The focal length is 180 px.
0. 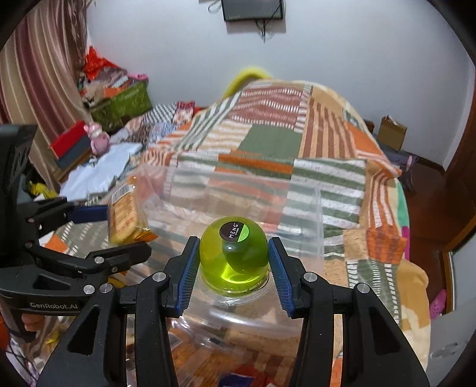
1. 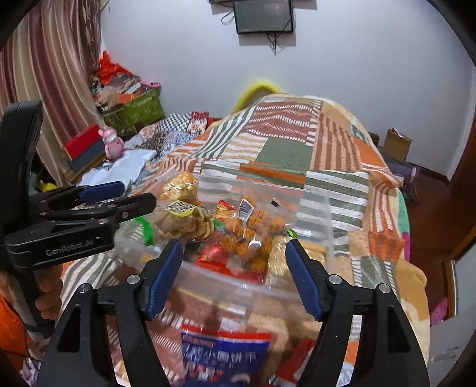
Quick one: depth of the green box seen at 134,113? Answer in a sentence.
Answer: The green box seen at 134,113 sits about 125.8 centimetres away.
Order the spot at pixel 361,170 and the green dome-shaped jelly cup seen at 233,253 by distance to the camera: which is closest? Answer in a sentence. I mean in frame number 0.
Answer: The green dome-shaped jelly cup seen at 233,253 is closer to the camera.
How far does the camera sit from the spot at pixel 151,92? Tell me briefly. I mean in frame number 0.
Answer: Depth: 143.4 centimetres.
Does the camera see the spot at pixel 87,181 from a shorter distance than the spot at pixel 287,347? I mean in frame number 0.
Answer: No.
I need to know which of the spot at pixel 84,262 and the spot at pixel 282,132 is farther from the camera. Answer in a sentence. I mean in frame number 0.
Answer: The spot at pixel 282,132 is farther.
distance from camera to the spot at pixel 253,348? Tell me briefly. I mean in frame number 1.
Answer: Looks like 13.9 centimetres.
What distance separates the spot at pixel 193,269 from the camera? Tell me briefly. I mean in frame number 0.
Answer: About 9.2 centimetres from the camera.
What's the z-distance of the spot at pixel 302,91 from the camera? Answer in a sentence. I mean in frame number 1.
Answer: I'd say 114.8 centimetres.
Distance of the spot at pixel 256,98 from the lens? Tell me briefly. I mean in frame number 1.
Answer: About 129.3 centimetres from the camera.
